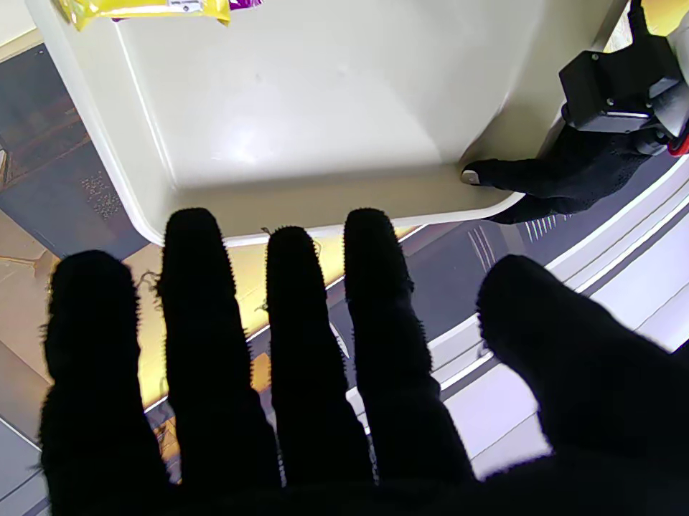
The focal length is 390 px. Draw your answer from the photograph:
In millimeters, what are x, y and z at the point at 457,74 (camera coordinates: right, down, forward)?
(89, -145, 314)

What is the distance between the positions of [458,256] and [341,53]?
1.543 ft

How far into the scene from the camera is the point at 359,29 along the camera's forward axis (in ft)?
0.909

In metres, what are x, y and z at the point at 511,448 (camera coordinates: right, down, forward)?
(0.279, 0.320, 0.675)

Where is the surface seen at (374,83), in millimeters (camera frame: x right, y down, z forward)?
(23, -137, 307)

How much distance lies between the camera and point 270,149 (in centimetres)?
32.5

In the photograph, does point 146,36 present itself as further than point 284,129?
No

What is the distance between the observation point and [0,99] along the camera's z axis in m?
0.412

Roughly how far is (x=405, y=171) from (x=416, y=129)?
38 millimetres

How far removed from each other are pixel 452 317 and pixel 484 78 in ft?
1.517

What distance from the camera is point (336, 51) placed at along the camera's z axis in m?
0.285

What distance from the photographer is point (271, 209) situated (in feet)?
1.103

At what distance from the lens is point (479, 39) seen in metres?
0.298

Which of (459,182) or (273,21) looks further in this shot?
(459,182)

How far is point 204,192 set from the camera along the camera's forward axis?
333mm

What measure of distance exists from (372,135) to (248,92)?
10.7cm

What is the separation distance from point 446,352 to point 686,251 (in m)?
0.685

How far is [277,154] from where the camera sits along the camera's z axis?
12.94 inches

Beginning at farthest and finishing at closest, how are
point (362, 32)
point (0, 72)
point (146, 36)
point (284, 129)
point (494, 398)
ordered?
point (494, 398), point (0, 72), point (284, 129), point (362, 32), point (146, 36)

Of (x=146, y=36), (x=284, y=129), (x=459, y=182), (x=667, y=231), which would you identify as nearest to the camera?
(x=146, y=36)

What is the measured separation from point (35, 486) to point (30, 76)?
1.773 ft

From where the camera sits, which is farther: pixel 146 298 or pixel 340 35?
pixel 146 298

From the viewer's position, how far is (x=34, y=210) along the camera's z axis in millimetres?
440
